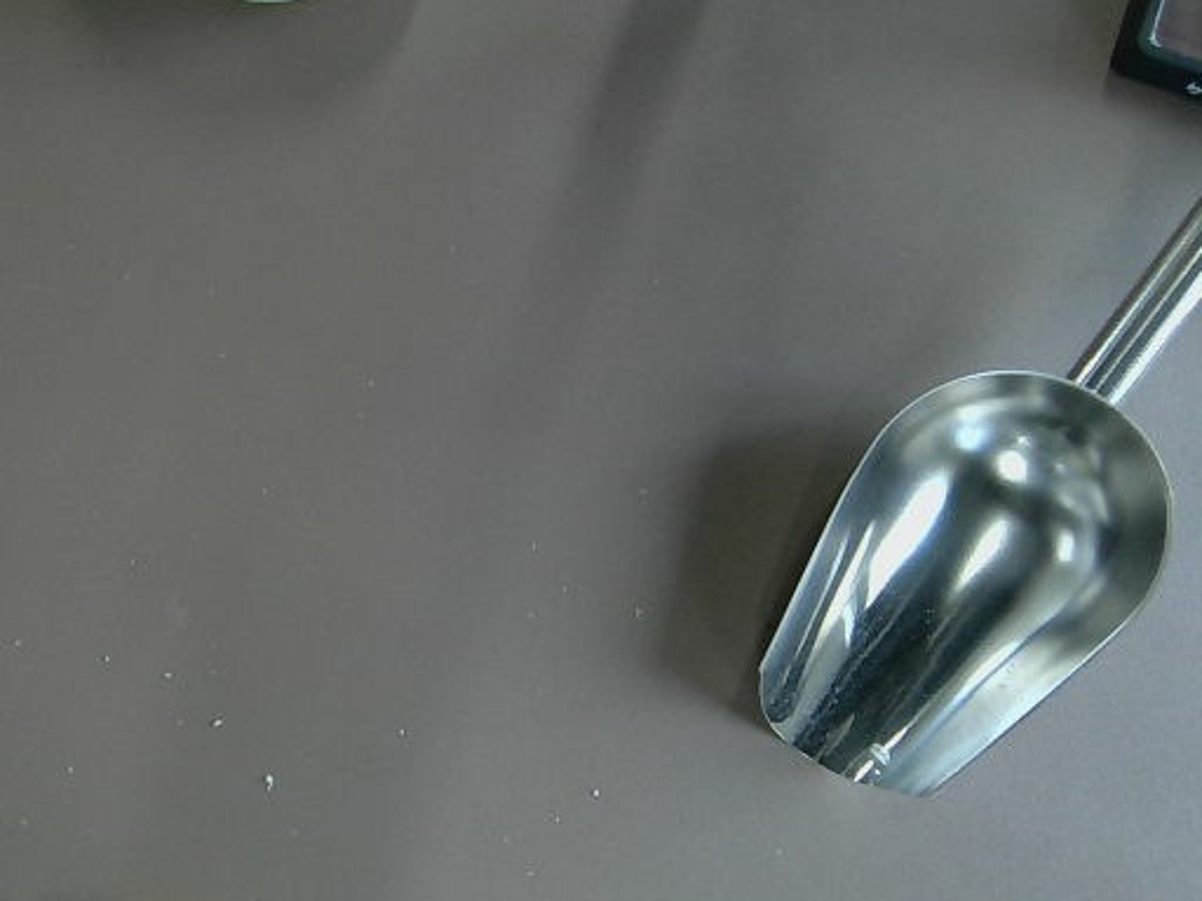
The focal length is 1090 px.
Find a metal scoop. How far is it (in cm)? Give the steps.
Location: (991, 547)
Endpoints: (924, 395), (1123, 620)
Apparent size = √((1123 - 924)² + (620 - 395)²) = 300 px
True size ≈ 9.6 cm
Distance from the camera = focal length × true size / apparent size = 1090 × 9.6 / 300 = 34.9 cm
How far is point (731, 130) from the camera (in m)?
0.41
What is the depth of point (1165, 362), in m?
0.39
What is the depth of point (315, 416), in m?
0.40
